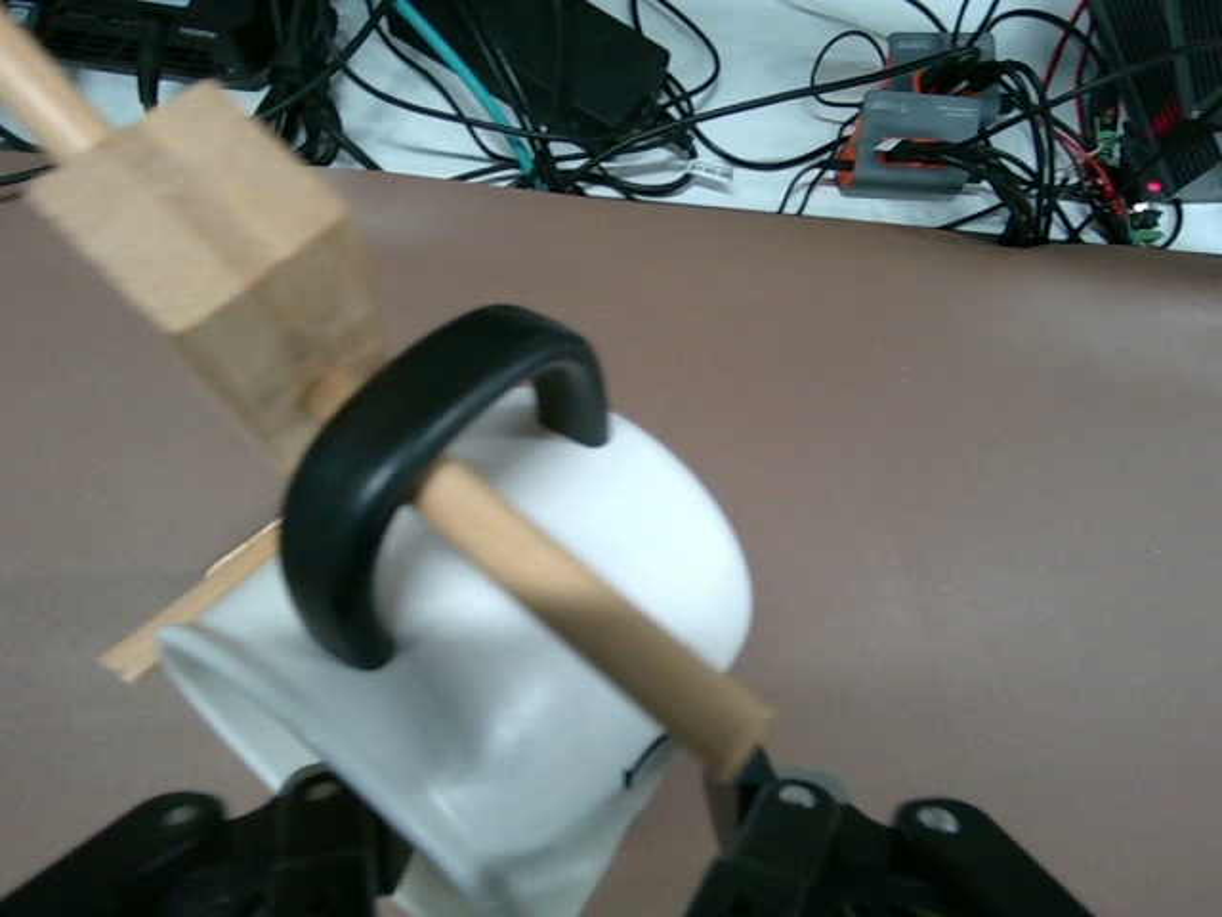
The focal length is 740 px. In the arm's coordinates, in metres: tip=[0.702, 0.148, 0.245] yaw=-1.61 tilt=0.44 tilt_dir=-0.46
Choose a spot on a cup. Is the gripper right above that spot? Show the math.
Cup: pixel (516, 650)
Spot straight below the gripper: (570, 746)
Offset right in the image ≈ -0.016 m
Offset up in the image ≈ 0.016 m
Image right, in the arm's axes = (cos(yaw), sin(yaw)) = (cos(-1.61), sin(-1.61)) = (-0.039, -0.999)
Image up, in the arm's axes = (-sin(yaw), cos(yaw)) = (0.999, -0.039)
Move = offset right × image right + offset up × image up = -0.016 × (-0.039, -0.999) + 0.016 × (0.999, -0.039) = (0.017, 0.015) m
Target = tip + move = (0.702, 0.148) + (0.017, 0.015) = (0.719, 0.163) m
Length of the move = √(0.017² + 0.015²) = 0.023 m
Lined up (within 0.02 m)? 0.023 ≥ 0.02, so no
